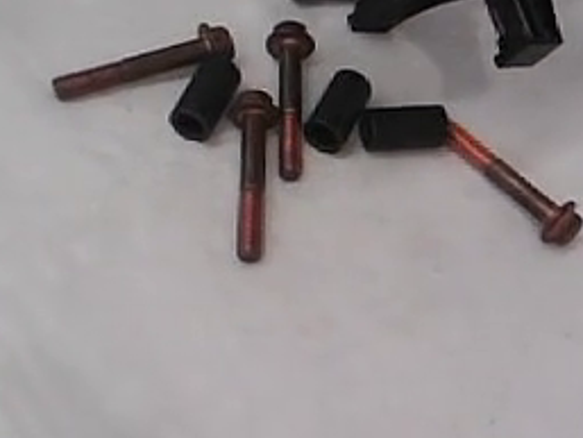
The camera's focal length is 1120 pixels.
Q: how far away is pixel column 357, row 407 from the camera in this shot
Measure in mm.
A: 384 millimeters.
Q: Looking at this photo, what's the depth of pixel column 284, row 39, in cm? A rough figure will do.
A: 45 centimeters.
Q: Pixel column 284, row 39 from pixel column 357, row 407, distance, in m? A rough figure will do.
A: 0.16 meters.
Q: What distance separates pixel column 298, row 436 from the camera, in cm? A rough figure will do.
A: 37 centimeters.
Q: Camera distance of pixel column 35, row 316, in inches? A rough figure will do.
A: 15 inches.
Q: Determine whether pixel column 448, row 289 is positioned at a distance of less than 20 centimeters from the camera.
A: No.
